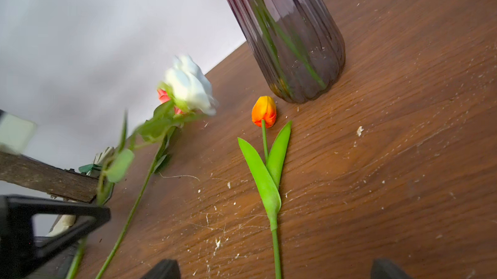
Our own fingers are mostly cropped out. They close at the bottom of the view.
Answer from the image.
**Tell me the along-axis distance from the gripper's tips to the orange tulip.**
205 mm

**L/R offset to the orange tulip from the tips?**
7 mm to the left

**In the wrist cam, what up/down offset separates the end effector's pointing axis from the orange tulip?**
11 mm up

